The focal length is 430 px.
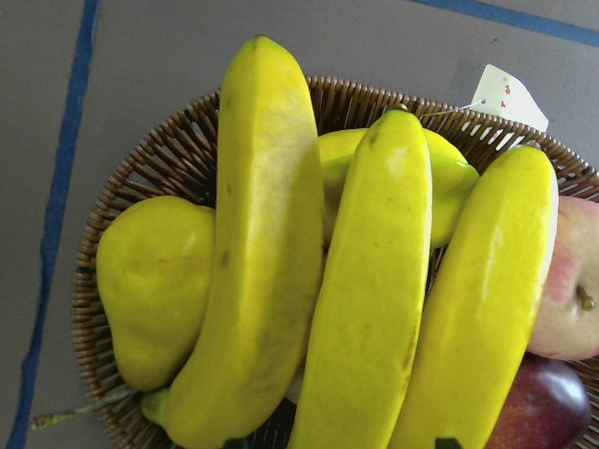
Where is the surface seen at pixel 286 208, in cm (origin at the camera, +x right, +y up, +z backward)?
(-0.5, 0.6, -16.2)

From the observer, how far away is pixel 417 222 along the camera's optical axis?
6.17 inches

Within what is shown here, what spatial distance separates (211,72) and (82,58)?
0.072 meters

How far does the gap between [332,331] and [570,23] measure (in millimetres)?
273

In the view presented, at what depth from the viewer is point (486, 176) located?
7.51 inches

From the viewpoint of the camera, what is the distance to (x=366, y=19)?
266 mm

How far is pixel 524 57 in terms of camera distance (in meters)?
0.280

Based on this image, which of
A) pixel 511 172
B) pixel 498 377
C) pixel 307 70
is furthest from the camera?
pixel 307 70

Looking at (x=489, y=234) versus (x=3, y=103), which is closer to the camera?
(x=489, y=234)

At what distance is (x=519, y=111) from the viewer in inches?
10.07

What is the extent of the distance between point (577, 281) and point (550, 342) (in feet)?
0.106

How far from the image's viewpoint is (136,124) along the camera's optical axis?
0.817ft

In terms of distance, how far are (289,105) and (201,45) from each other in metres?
0.110

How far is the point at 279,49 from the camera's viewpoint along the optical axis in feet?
0.608

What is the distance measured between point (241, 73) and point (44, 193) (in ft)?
0.472

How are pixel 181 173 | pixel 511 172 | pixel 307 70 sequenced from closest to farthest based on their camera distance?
pixel 511 172, pixel 181 173, pixel 307 70

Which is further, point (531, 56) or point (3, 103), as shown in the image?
point (531, 56)

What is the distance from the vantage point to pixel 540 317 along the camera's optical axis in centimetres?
20.1

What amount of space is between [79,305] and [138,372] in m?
0.044

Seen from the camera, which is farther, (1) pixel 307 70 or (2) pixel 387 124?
(1) pixel 307 70

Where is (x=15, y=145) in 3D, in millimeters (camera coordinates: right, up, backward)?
(-159, 43, -241)

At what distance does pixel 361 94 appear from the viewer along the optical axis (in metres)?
0.221

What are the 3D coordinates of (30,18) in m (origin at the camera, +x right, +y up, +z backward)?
(-0.151, 0.115, -0.241)
